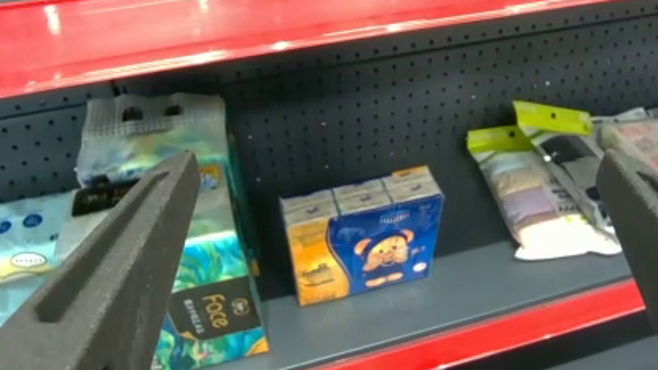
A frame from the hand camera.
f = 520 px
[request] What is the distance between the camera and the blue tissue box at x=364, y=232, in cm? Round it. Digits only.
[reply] 52
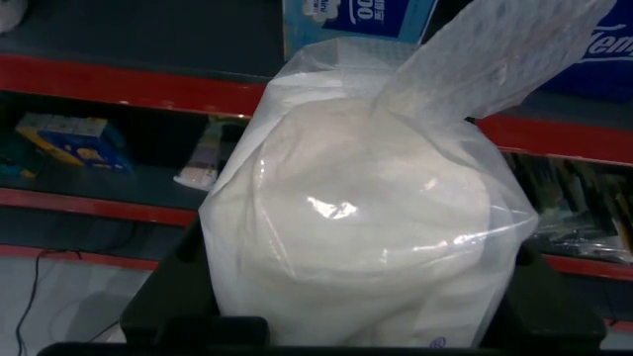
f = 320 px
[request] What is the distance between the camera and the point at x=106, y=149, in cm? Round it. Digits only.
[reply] 65
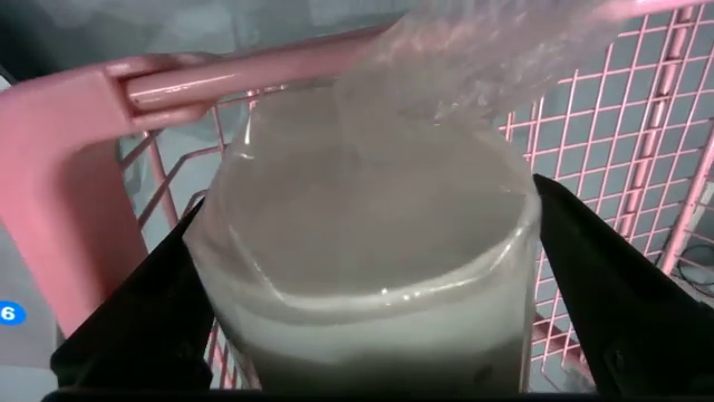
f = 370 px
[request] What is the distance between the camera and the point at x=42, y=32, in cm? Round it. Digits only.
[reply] 63
